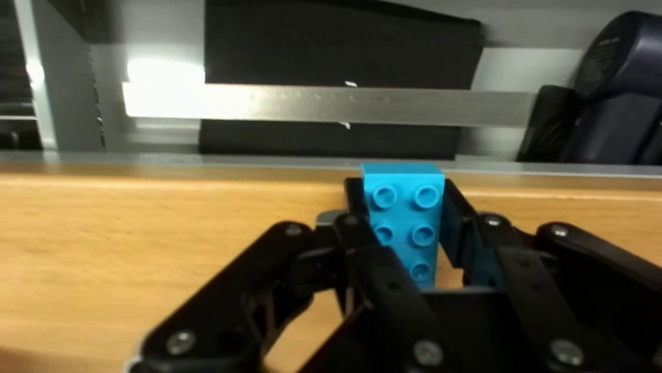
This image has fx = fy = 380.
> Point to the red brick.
No red brick visible.
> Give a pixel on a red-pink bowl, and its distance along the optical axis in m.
Not in the image.
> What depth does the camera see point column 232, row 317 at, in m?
0.085 m.
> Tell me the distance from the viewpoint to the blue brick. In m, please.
0.153 m.
